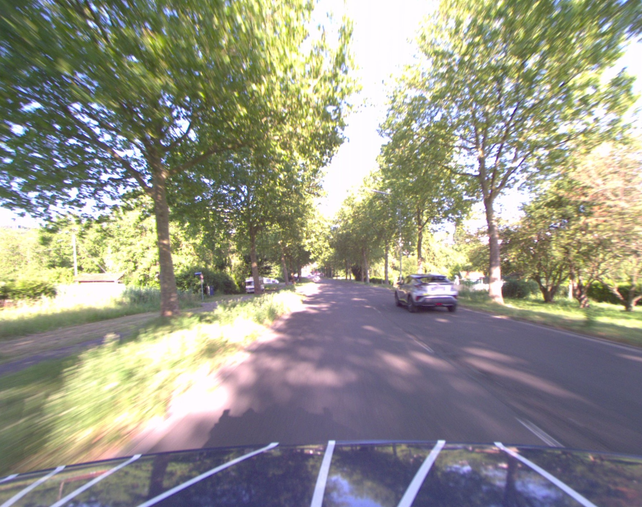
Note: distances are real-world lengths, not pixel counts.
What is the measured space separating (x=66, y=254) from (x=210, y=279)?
4682 centimetres

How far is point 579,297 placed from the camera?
22.3m

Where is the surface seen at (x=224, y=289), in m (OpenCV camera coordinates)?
(-13.96, 5.38, 47.35)

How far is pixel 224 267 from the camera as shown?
52.9m

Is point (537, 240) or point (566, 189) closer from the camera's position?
point (566, 189)

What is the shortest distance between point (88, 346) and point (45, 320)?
746cm

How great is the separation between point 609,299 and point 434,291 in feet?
83.6

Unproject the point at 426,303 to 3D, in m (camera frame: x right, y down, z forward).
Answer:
(3.60, 1.71, 10.73)

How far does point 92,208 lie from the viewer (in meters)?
15.5

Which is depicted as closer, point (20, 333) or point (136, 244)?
point (20, 333)

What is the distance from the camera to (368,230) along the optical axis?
4598 cm

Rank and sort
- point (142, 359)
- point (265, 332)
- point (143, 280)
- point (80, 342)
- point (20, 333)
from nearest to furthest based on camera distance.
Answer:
point (142, 359)
point (265, 332)
point (80, 342)
point (20, 333)
point (143, 280)

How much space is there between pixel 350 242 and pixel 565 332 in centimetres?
5332

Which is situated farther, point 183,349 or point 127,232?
point 127,232

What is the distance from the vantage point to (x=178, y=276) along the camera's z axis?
3640 centimetres

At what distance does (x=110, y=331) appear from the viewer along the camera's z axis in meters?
17.2

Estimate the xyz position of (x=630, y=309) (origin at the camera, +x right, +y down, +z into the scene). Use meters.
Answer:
(18.83, 3.43, 18.74)

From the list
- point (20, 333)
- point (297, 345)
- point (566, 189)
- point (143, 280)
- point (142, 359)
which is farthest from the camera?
point (143, 280)

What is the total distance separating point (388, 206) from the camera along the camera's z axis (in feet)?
110

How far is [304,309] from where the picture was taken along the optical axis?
1617 cm

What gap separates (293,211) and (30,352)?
14.2 metres

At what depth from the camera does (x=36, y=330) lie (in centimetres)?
1668

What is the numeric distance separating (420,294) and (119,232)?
1415 inches
